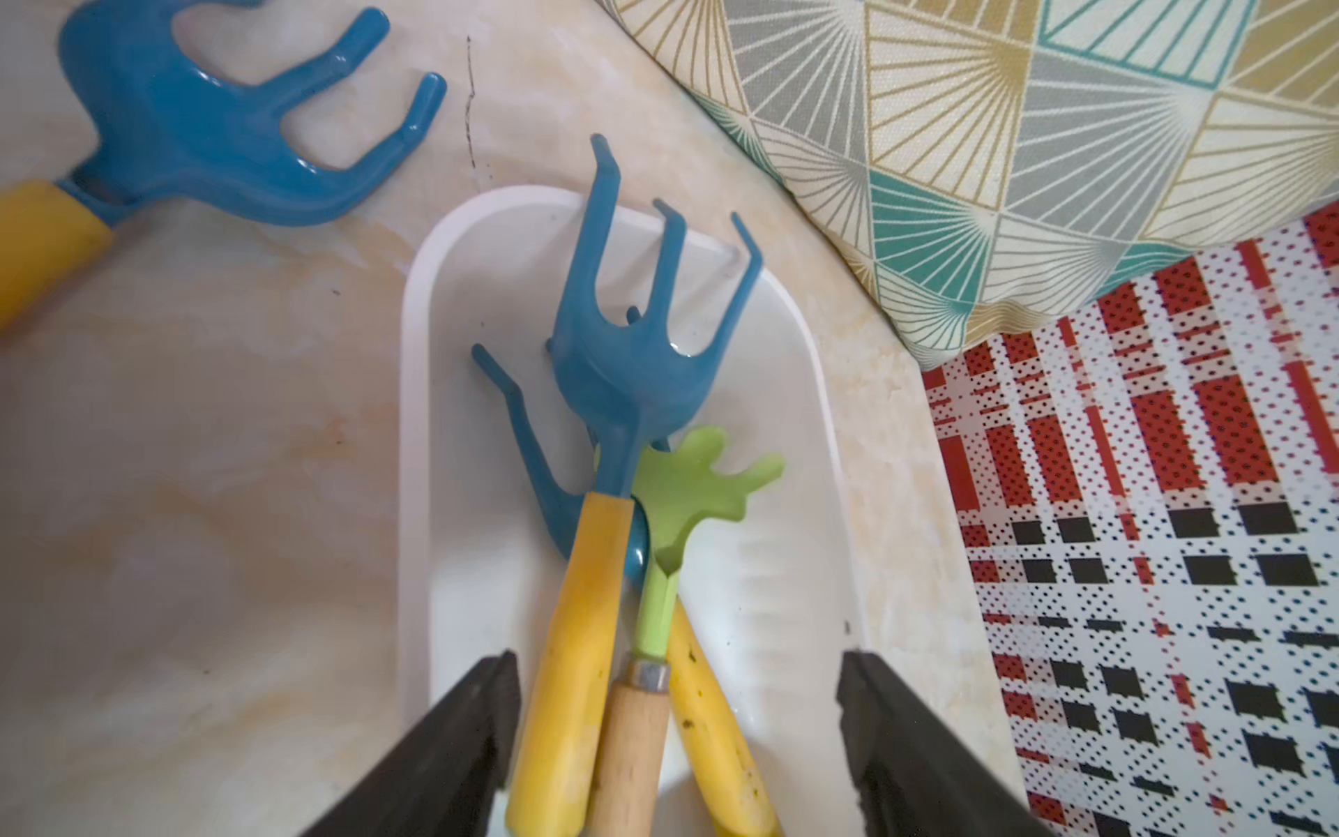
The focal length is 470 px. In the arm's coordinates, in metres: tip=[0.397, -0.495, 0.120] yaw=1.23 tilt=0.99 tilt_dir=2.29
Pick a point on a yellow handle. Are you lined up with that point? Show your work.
Yellow handle: pixel (565, 713)
Spot straight below the gripper: (539, 650)
Error right in the image ~ 0.009 m
Error up in the image ~ -0.017 m
Image right, in the arm's axes = (cos(yaw), sin(yaw)) = (cos(1.23), sin(1.23)) = (0.334, 0.942)
Image up, in the arm's axes = (-sin(yaw), cos(yaw)) = (-0.942, 0.334)
Move = error right * image right + error up * image up = 0.009 * (0.334, 0.942) + (-0.017) * (-0.942, 0.334) = (0.019, 0.003) m
Target = tip + move = (0.397, -0.495) + (0.019, 0.003) = (0.416, -0.492) m
Length of the move = sqrt(0.019**2 + 0.003**2) = 0.019 m
Lined up (within 0.02 m)? 0.019 < 0.02, so yes
